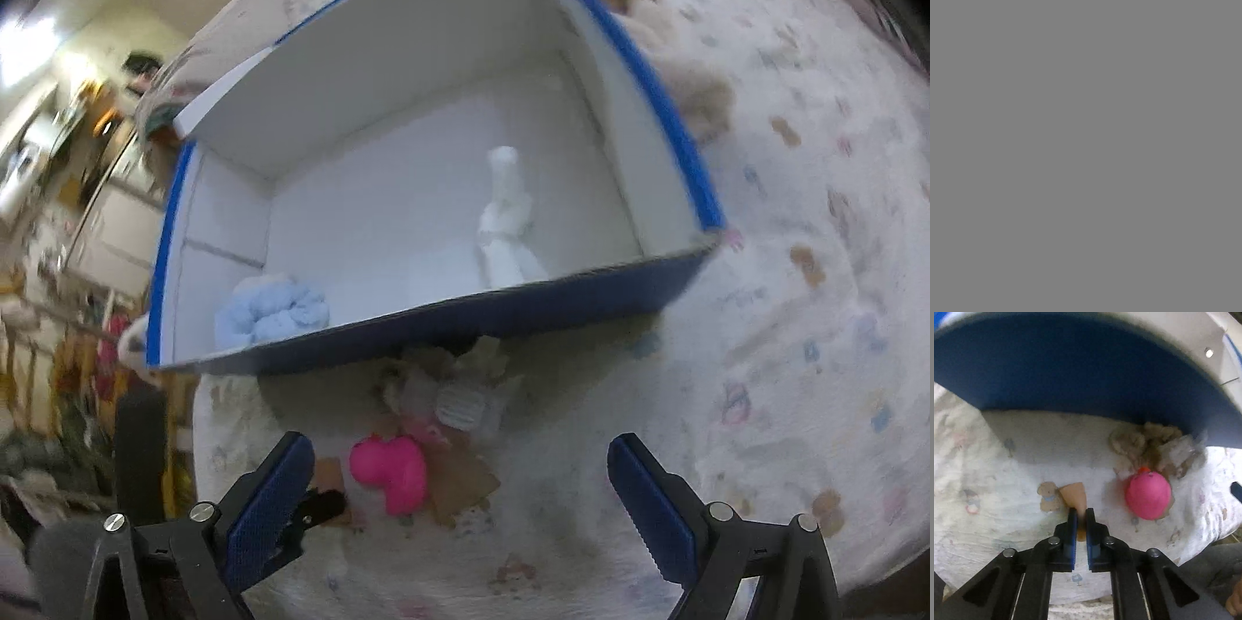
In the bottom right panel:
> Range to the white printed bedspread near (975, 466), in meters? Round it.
The camera is 0.11 meters from the white printed bedspread near (975, 466).
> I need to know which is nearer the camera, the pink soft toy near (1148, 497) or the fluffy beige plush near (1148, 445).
The pink soft toy is nearer the lens.
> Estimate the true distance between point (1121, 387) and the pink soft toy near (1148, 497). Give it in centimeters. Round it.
About 9 centimeters apart.
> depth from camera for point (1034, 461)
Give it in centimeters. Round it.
13 centimeters or so.
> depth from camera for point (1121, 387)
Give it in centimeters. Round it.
Estimated at 8 centimeters.
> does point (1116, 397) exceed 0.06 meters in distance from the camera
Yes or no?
Yes.
